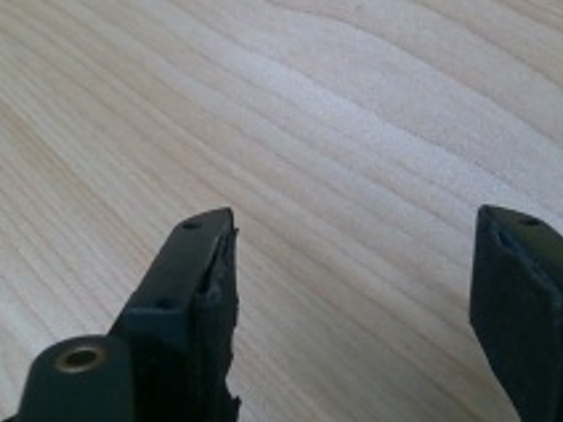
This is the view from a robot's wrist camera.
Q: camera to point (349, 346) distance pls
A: 11.9 cm.
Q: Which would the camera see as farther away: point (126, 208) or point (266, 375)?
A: Point (126, 208).
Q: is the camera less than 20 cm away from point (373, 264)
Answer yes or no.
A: Yes.
